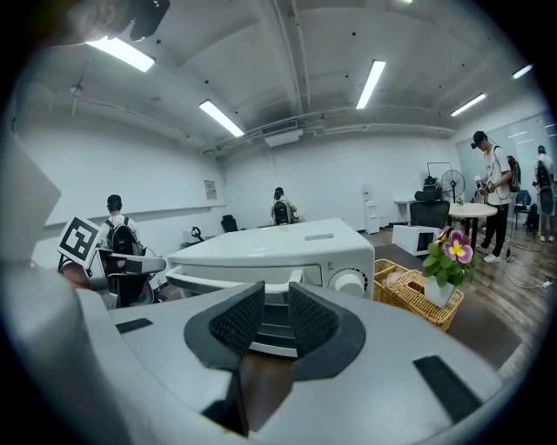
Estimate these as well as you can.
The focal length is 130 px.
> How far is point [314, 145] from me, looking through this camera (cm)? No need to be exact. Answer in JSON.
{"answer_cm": 326}
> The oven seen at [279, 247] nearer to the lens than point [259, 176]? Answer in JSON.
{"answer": true}
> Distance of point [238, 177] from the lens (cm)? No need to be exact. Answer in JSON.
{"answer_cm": 395}
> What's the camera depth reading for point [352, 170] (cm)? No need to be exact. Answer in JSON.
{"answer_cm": 309}
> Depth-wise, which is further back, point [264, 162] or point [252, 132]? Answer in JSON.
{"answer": "point [264, 162]"}
